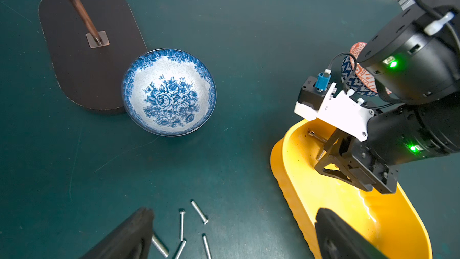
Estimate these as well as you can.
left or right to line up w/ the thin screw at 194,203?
left
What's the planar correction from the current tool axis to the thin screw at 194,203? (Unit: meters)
left 0.056m, down 0.111m
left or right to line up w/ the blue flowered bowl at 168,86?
left
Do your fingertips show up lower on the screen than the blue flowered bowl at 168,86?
yes
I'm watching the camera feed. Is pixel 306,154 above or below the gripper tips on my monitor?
above
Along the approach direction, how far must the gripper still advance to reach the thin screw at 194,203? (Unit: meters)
about 0.100m
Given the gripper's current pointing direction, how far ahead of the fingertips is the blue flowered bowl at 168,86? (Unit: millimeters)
about 196mm
